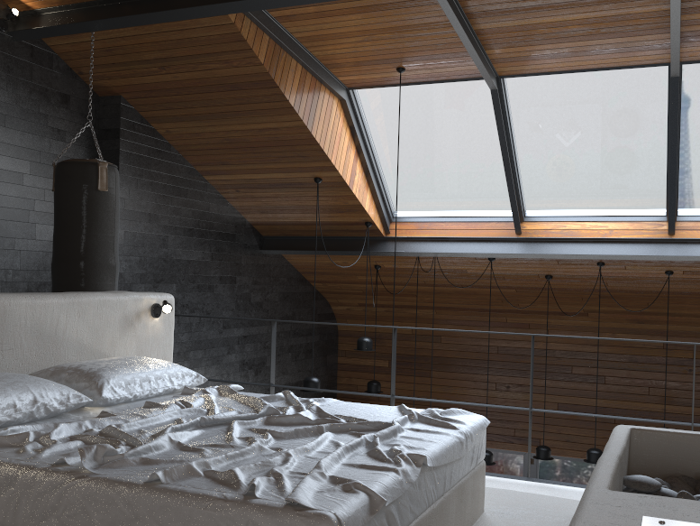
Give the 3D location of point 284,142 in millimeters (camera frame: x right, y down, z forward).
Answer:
(-543, -993, 6583)

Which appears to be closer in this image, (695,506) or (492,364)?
(695,506)

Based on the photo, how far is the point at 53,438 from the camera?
8.70ft

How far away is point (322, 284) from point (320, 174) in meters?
2.86

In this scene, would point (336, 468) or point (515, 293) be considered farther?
point (515, 293)

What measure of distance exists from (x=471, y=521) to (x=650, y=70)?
4.22 metres

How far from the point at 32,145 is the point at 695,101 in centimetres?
499

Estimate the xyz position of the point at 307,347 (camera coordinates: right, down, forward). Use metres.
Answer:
(-0.52, 1.03, 9.67)

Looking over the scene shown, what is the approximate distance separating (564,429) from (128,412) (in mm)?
7179

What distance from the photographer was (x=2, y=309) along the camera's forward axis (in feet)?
11.4

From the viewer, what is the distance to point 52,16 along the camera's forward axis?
5.39 meters

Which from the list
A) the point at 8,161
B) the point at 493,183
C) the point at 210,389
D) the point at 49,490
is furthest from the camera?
the point at 493,183

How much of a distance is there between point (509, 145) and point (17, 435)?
17.2 feet

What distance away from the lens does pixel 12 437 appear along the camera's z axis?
2.61 m

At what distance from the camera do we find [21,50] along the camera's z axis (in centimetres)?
555

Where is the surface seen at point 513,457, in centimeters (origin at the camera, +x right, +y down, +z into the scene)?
(206, 246, 1015)

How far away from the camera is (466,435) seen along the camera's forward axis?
10.5 ft

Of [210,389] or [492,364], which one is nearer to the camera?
[210,389]

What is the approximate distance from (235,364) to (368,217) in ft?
6.63

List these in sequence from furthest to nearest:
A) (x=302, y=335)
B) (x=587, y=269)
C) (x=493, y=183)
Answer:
(x=302, y=335) > (x=587, y=269) > (x=493, y=183)

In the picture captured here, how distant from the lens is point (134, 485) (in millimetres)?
2196

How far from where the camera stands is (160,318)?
4575 mm

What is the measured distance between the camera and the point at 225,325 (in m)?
7.86
